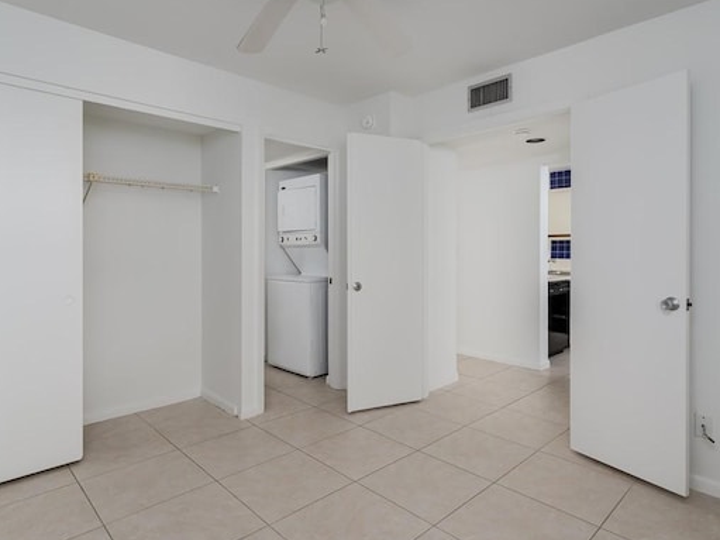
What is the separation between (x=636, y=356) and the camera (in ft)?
7.43

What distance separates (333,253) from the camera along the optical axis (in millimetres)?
3796

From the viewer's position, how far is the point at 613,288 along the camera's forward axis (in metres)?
2.35

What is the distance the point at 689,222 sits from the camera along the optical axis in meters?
2.13

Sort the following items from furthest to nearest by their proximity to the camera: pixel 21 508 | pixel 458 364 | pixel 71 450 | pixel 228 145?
pixel 458 364 → pixel 228 145 → pixel 71 450 → pixel 21 508

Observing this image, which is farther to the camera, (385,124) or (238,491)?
(385,124)

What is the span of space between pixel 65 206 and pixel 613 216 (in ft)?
9.97

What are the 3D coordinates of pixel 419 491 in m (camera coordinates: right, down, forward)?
(0.30, 1.12, 2.19)

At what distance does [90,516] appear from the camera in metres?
2.02

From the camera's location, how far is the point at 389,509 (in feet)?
6.67

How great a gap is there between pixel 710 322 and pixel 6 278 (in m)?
3.63

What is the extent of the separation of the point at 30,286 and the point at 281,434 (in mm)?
1681

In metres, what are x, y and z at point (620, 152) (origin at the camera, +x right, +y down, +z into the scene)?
(1.42, -0.64, 2.30)

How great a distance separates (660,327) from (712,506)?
0.87 m

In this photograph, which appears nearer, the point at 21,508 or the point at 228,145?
the point at 21,508

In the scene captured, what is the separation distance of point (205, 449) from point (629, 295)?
2.63 meters

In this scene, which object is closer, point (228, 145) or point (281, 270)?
point (228, 145)

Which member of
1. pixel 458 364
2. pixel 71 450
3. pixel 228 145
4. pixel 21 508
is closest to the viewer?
pixel 21 508

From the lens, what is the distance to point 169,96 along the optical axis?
112 inches

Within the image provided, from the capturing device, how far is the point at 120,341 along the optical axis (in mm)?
3250

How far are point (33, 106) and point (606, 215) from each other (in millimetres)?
3166

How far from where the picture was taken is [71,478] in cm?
236

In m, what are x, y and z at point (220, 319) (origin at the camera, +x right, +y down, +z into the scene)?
(-1.09, 0.39, 3.42)
